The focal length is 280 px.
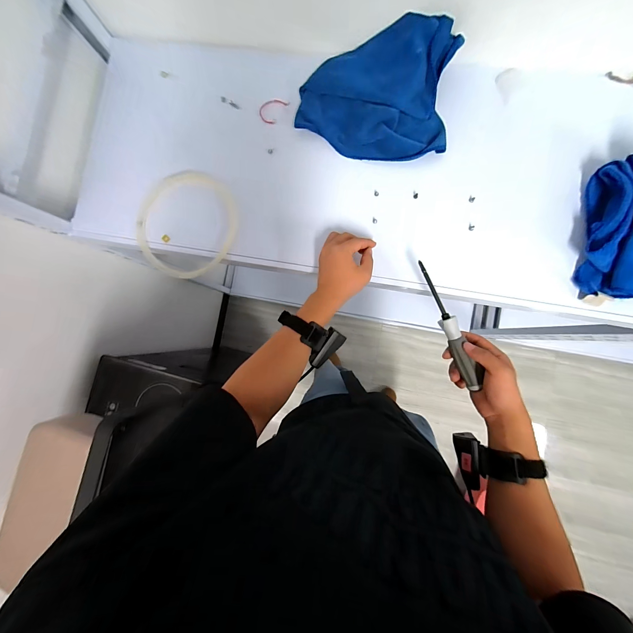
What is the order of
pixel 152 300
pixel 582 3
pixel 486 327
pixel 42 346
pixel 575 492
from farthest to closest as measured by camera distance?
pixel 575 492, pixel 486 327, pixel 152 300, pixel 42 346, pixel 582 3

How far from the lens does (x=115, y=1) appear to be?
1.643ft

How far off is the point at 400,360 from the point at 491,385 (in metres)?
0.975

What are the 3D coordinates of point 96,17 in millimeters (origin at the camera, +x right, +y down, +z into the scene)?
(-400, -545, 508)

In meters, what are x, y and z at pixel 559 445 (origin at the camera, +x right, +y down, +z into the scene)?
(1.189, 0.634, 1.367)

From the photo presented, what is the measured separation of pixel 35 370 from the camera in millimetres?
545

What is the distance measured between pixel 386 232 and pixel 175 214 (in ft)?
1.329

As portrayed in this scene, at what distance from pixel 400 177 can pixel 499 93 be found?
0.723 ft

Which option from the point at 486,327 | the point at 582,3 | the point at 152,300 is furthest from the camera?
the point at 486,327

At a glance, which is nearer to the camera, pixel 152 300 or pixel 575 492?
pixel 152 300

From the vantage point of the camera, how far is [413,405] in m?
1.333

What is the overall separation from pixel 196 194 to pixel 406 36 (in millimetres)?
442

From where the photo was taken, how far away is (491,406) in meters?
0.386

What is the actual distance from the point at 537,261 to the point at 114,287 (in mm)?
906

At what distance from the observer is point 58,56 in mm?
500

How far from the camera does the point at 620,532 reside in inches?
50.06

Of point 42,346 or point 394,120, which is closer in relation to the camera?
point 394,120

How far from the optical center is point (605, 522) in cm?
129.2

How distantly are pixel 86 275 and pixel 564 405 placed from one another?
1.918 metres

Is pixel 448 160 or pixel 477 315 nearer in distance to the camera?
pixel 448 160

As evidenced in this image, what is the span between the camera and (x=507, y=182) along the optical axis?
1.520ft

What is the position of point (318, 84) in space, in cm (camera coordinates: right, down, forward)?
(0.4, -39.2, 47.3)

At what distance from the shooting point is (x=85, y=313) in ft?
2.081
